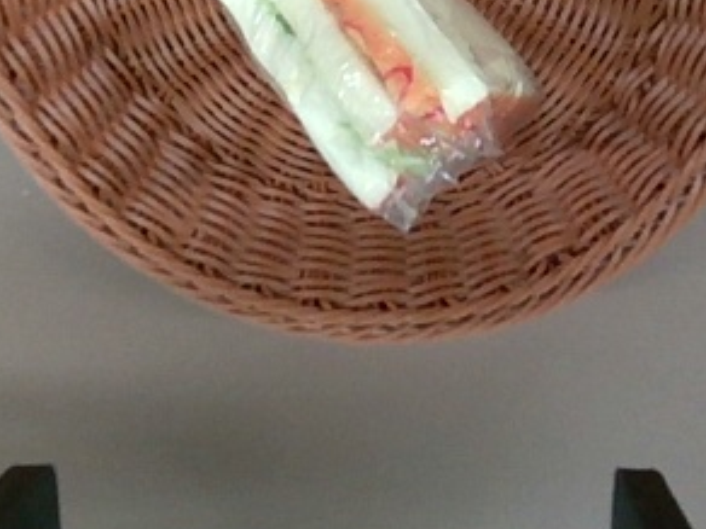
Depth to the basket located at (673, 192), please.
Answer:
31.9 cm
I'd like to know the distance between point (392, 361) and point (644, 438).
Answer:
12.2 cm
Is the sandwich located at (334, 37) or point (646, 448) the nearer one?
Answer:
the sandwich located at (334, 37)
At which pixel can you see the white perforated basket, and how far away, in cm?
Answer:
can't see any white perforated basket
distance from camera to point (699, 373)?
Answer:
41.4 cm
